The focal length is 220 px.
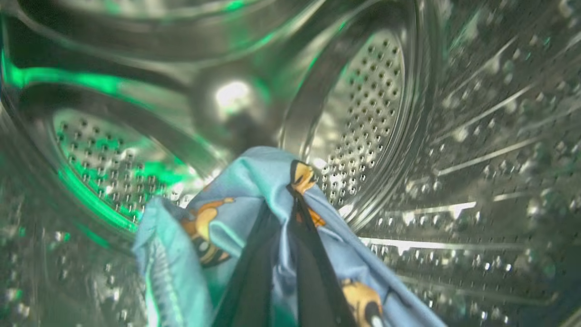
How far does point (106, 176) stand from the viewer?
0.306 meters

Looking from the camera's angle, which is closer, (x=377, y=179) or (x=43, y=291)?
(x=43, y=291)

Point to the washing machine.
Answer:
(363, 114)

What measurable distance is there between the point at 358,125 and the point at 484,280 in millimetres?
223

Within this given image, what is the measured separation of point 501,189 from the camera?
21.8cm

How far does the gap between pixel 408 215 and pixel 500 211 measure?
111 millimetres

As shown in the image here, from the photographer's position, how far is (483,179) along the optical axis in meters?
0.236

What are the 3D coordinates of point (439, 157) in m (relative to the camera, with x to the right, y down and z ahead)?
(0.201, 0.000, 0.295)

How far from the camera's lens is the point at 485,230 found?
0.224m

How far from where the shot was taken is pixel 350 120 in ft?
1.056

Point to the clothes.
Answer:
(254, 195)

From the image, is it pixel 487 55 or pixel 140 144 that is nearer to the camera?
pixel 487 55

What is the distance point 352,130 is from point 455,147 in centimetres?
13.0

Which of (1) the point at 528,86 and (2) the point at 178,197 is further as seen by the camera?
(2) the point at 178,197

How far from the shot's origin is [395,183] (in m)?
0.351

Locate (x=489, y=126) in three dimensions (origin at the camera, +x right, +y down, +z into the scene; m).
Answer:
(0.217, -0.034, 0.234)

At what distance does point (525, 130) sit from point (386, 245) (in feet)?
0.689

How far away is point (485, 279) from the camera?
8.21 inches

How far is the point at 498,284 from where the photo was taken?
0.197m
